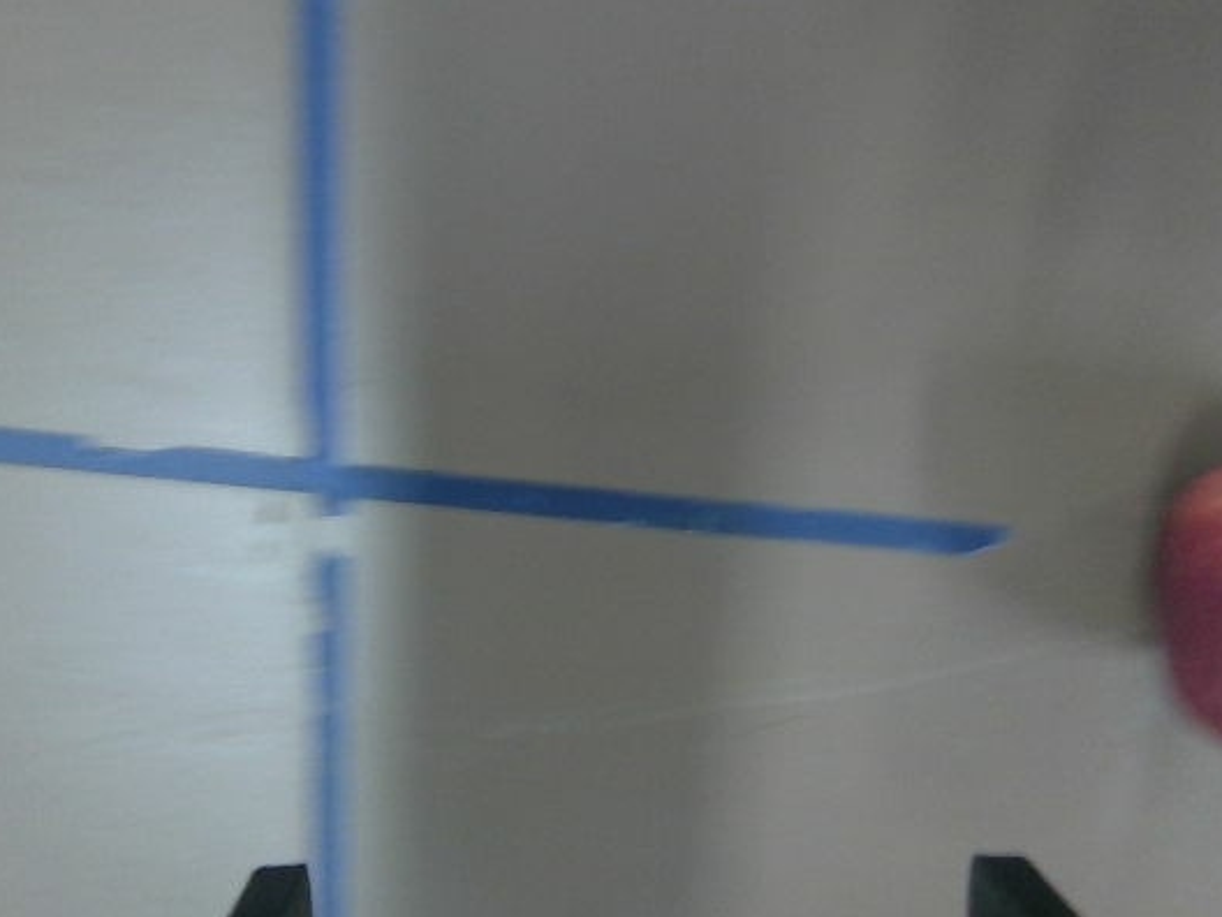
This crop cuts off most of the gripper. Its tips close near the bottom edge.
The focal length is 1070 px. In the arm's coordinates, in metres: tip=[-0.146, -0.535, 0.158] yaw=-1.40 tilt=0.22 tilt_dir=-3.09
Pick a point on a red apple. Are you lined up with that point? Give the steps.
Red apple: at (1220, 568)
Where the gripper would land: (606, 512)
Error right in the picture ≈ 0.165 m
Error up in the picture ≈ -0.004 m
Picture right, in the arm's axes = (cos(yaw), sin(yaw)) = (cos(-1.40), sin(-1.40)) = (0.170, -0.985)
Picture up, in the arm's axes = (-sin(yaw), cos(yaw)) = (0.985, 0.170)
Move = error right × picture right + error up × picture up = 0.165 × (0.170, -0.985) + (-0.004) × (0.985, 0.170) = (0.024, -0.163) m
New position = tip + move = (-0.146, -0.535) + (0.024, -0.163) = (-0.122, -0.698) m
Distance to move = √(0.024² + (-0.163)²) = 0.165 m
Lined up (within 0.02 m)? 0.165 ≥ 0.02, so no
